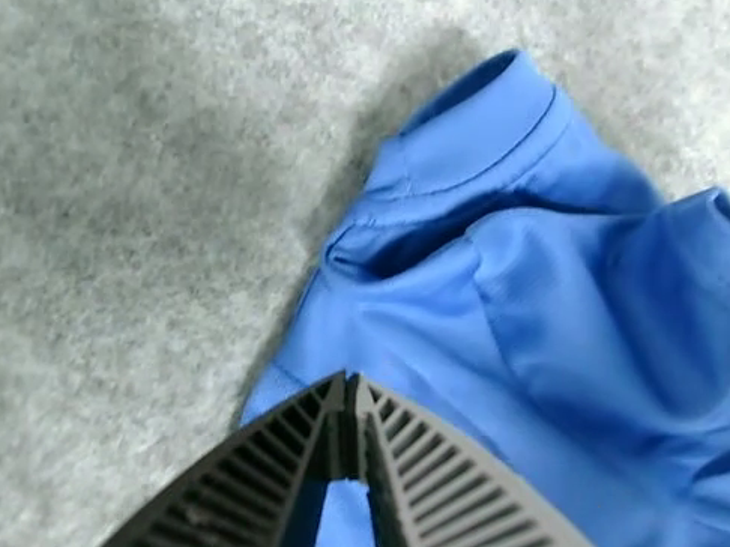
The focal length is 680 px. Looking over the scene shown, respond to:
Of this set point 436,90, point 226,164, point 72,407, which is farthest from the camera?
point 436,90

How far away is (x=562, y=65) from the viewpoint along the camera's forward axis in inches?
9.34

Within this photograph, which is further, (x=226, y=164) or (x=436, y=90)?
(x=436, y=90)

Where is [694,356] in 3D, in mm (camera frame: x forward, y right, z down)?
(177, 87, 22)

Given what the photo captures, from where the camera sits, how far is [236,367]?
178mm

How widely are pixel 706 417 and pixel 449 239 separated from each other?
0.266ft

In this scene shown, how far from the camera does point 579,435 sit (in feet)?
0.58

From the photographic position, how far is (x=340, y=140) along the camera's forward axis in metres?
0.20

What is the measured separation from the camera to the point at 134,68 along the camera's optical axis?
18.9cm

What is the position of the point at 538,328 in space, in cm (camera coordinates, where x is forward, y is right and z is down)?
(17.8, 4.6, 1.4)

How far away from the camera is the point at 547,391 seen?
177 millimetres

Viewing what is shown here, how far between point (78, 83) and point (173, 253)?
5.2 centimetres

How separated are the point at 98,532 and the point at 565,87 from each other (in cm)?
19.7

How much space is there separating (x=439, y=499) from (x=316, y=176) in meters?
0.12

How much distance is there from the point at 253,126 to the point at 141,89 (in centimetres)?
3.1

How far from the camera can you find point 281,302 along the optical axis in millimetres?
186

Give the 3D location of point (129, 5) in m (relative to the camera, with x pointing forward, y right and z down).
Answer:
(0.193, -0.065, -0.074)

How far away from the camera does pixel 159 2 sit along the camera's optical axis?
0.20 m

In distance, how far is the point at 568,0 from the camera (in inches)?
9.65

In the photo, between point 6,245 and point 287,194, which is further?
point 287,194

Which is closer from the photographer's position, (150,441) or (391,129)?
(150,441)

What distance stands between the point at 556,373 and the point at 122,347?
4.38 inches

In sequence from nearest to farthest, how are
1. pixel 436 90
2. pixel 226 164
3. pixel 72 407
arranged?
pixel 72 407 → pixel 226 164 → pixel 436 90
